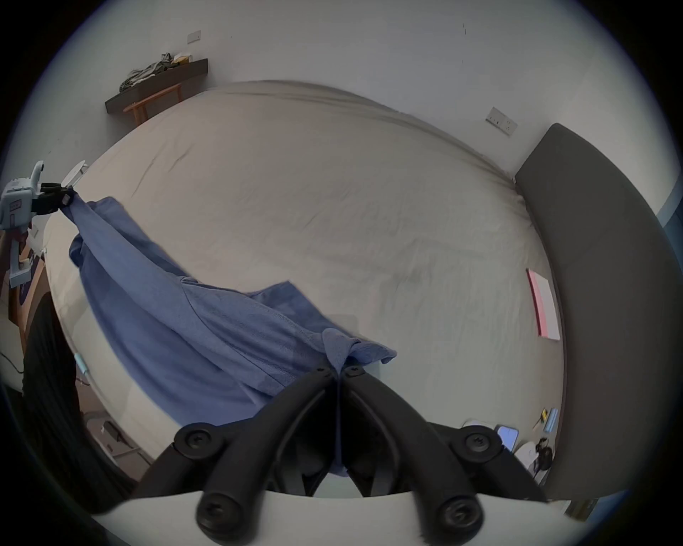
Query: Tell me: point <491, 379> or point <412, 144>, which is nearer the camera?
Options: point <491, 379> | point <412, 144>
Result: point <491, 379>
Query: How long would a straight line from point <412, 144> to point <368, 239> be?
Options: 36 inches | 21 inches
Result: 21 inches
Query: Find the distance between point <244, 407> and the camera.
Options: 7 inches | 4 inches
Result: 7 inches
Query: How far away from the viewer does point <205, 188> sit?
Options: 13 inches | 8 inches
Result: 13 inches
